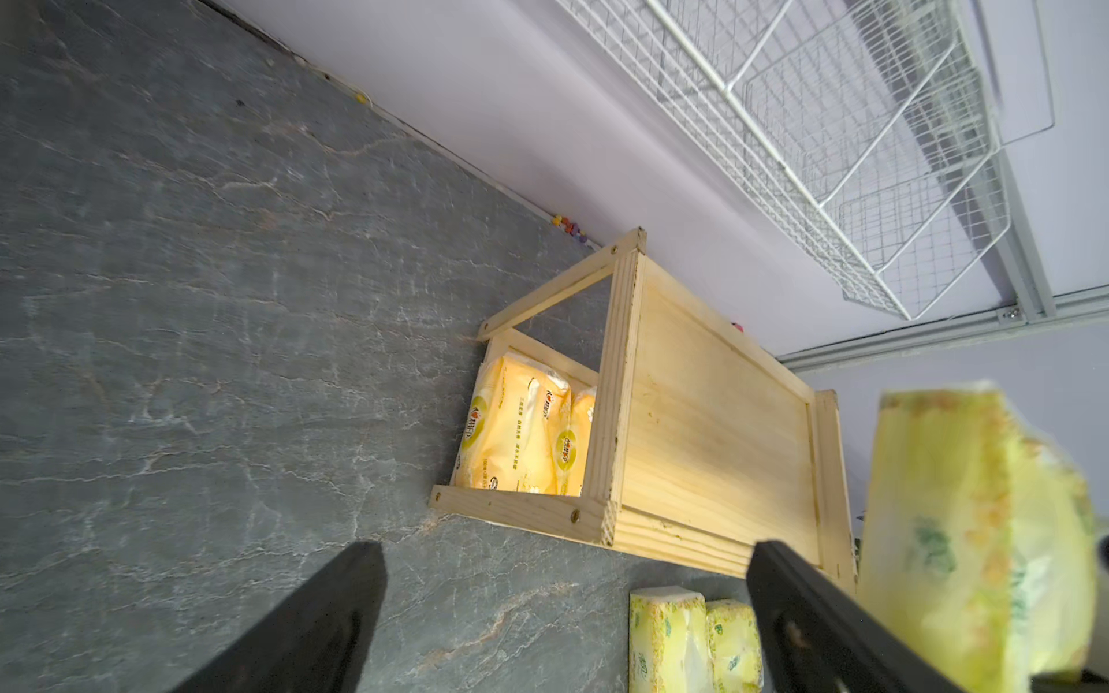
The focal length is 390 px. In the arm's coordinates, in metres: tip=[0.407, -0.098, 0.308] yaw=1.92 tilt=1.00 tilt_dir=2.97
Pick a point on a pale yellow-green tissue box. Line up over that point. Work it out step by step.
Pale yellow-green tissue box: at (960, 527)
Going straight down, the gripper lands at: (333, 514)
Error right in the image ≈ 0.141 m
Error up in the image ≈ 0.004 m
Image right, in the arm's axes = (cos(yaw), sin(yaw)) = (cos(1.92), sin(1.92)) = (-0.342, 0.940)
Image up, in the arm's axes = (-sin(yaw), cos(yaw)) = (-0.940, -0.342)
Move = error right × image right + error up × image up = 0.141 × (-0.342, 0.940) + 0.004 × (-0.940, -0.342) = (-0.052, 0.131) m
Target = tip + move = (0.407, -0.098) + (-0.052, 0.131) = (0.355, 0.033) m
Distance to move = √((-0.052)² + 0.131²) = 0.141 m
Lined up before moving (within 0.02 m)? 0.141 ≥ 0.02, so no
